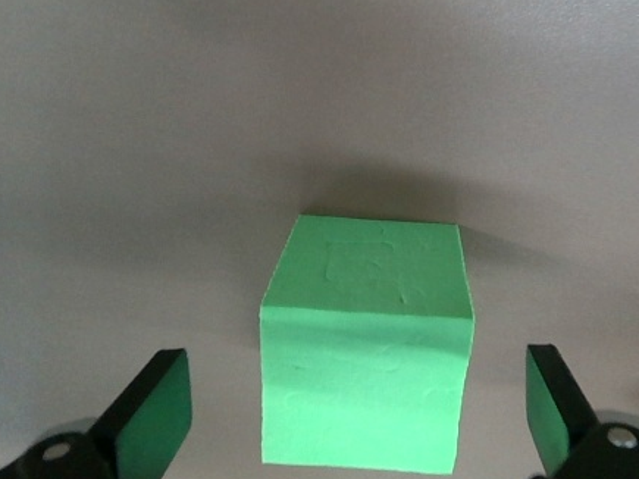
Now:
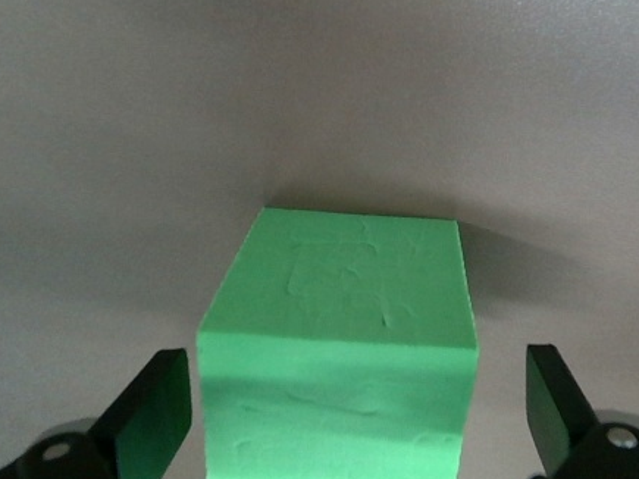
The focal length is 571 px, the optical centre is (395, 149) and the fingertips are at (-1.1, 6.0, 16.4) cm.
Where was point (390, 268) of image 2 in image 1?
[405, 260]
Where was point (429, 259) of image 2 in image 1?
[436, 254]
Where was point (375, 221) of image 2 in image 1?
[391, 225]
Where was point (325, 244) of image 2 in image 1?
[352, 243]
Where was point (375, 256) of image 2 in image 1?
[392, 252]
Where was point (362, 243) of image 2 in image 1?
[381, 242]
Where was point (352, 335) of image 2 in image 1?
[378, 309]
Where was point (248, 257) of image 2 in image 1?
[292, 253]
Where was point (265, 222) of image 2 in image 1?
[302, 226]
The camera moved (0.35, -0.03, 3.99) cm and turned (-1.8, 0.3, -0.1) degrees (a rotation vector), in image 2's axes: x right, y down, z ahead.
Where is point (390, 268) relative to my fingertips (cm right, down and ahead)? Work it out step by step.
In image 1: (405, 260)
Lens distortion: small
Without the rotation = (405, 260) rotated by (1.8, -0.3, 0.1) degrees = (402, 241)
Disparity in y = 241 - 268 = -27 px
Pixels from centre = 241 - 149 = 92 px
Depth = (focal length * move down - pixels from centre * move ahead) / disparity = (571 * (-0.03) - 92 * 3.99) / (-27) = (-17.13 - 367.08) / (-27) = -384.21 / (-27) = 14.2 cm
Right of the camera = (x - centre x) * depth / focal length = (390 - 395) * 14.2 / 571 = -0.1 cm
Down from the camera = (y - centre y) * depth / focal length = (268 - 149) * 14.2 / 571 = 3.0 cm
From the fingertips = (right, down, depth) - fingertips = (-0.1, 3.0, 14.2) - (-1.1, 6.0, 16.4) = (1.0, -3.0, -2.2) cm
If I closed now, would that point be between the fingertips? no
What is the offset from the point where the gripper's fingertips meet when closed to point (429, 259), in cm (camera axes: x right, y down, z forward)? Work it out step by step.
In image 1: (436, 254)
Lens distortion: small
Without the rotation = (436, 254) rotated by (1.8, -0.3, 0.1) degrees = (433, 236)
Disparity in y = 236 - 259 = -23 px
Pixels from centre = 236 - 149 = 87 px
Depth = (focal length * move down - pixels from centre * move ahead) / disparity = (571 * (-0.03) - 87 * 3.99) / (-23) = (-17.13 - 347.13) / (-23) = -364.26 / (-23) = 15.8 cm
Right of the camera = (x - centre x) * depth / focal length = (429 - 395) * 15.8 / 571 = 0.9 cm
Down from the camera = (y - centre y) * depth / focal length = (259 - 149) * 15.8 / 571 = 3.0 cm
From the fingertips = (right, down, depth) - fingertips = (0.9, 3.0, 15.8) - (-1.1, 6.0, 16.4) = (2.0, -3.0, -0.6) cm
If I closed now, would that point be between the fingertips? no
